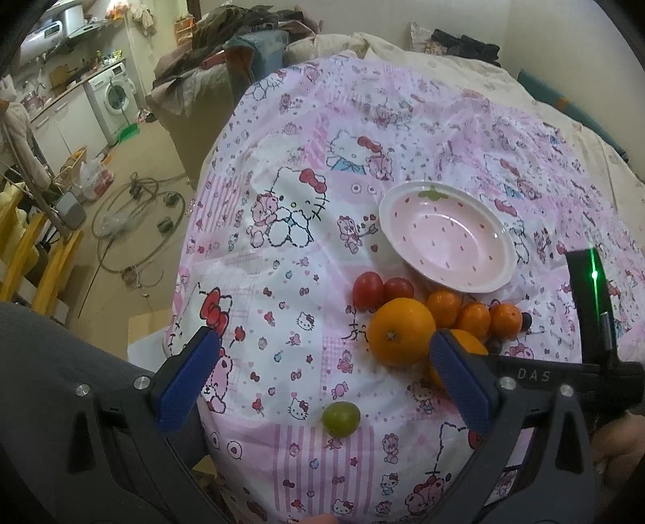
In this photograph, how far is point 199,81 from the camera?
536 millimetres

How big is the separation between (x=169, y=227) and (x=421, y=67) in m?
1.27

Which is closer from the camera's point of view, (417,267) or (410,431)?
(410,431)

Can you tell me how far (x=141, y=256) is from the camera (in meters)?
0.87

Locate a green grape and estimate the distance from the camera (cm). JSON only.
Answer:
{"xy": [341, 418], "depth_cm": 16.0}

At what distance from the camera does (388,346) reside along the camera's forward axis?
7.71 inches

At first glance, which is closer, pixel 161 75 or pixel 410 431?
pixel 410 431

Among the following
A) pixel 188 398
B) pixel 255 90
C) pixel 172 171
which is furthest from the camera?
pixel 172 171

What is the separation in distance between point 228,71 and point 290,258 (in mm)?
464

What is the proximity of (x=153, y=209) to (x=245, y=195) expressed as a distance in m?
1.03

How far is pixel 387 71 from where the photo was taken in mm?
604

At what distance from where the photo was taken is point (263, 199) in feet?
0.99

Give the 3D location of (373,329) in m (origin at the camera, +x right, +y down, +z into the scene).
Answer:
(0.043, 0.062, 0.209)

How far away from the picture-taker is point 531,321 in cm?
21.9

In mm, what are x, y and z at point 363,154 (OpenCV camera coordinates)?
(65, -175, 389)

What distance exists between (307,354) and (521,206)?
437 mm

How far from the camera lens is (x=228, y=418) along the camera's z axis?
167mm

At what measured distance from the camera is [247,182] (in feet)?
1.10
